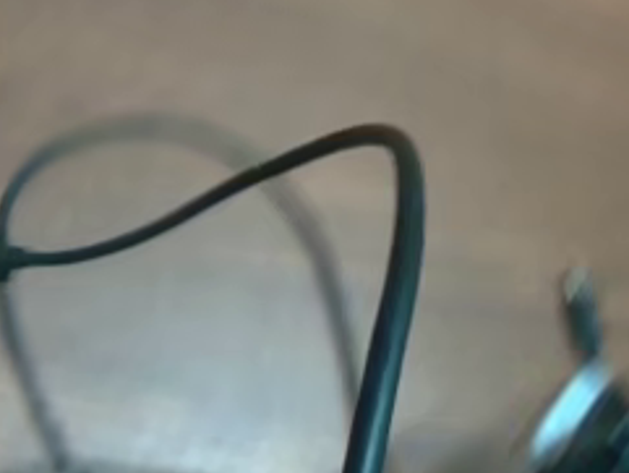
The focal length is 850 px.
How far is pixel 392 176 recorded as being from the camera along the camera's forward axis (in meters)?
0.392

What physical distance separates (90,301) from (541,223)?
0.218 m

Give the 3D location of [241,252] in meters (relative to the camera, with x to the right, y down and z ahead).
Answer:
(-0.030, 0.007, 0.351)

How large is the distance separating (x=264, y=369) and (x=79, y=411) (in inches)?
2.86

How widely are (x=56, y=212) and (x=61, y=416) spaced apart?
0.259 feet

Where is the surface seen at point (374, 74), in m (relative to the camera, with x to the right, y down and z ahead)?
(0.029, -0.076, 0.411)

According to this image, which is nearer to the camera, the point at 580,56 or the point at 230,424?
the point at 230,424

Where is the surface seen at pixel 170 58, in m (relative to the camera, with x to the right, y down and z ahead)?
(-0.061, -0.075, 0.375)

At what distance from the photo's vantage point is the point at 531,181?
0.421m

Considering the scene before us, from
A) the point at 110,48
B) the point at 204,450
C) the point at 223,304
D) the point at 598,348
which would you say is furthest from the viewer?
the point at 598,348

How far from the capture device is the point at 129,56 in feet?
1.208

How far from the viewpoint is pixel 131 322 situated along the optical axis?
32.4 cm

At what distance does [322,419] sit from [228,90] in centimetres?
14.9

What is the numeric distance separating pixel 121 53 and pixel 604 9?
0.279 metres

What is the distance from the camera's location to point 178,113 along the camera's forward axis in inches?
14.41

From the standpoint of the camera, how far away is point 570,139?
441mm

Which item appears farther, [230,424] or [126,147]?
[126,147]

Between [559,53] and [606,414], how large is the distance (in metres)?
0.275

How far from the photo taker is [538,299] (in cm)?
39.6

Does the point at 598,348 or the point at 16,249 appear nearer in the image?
the point at 16,249

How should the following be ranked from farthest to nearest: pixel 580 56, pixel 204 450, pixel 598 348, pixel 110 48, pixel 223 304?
1. pixel 580 56
2. pixel 598 348
3. pixel 110 48
4. pixel 223 304
5. pixel 204 450

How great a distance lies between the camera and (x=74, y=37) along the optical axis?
36.2cm

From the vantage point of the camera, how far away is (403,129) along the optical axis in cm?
40.5
